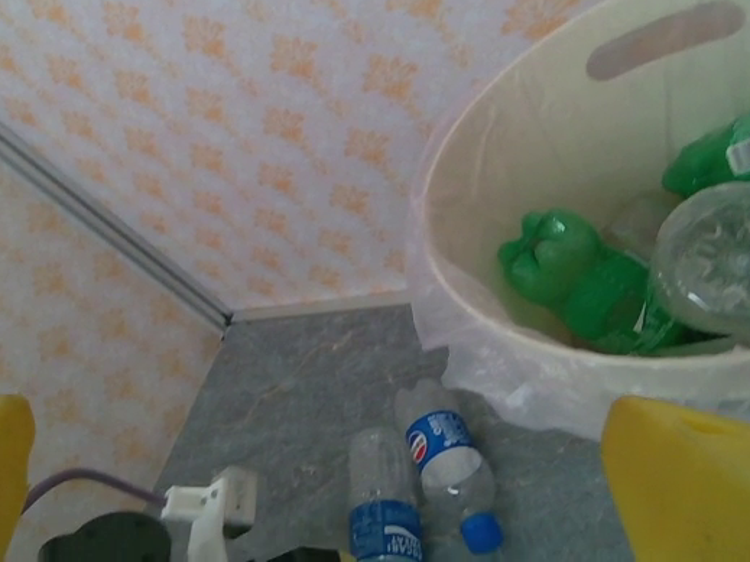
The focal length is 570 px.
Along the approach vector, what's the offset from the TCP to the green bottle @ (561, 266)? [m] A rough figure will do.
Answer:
That'd be 0.22 m.
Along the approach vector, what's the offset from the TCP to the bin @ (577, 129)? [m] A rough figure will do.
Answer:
That'd be 0.32 m.
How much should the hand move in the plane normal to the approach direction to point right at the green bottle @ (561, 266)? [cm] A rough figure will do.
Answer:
Move 15 cm right and 11 cm down.
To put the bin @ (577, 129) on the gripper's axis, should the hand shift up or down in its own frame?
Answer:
It's down in the gripper's frame.
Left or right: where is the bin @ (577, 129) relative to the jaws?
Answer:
Confirmed: right.
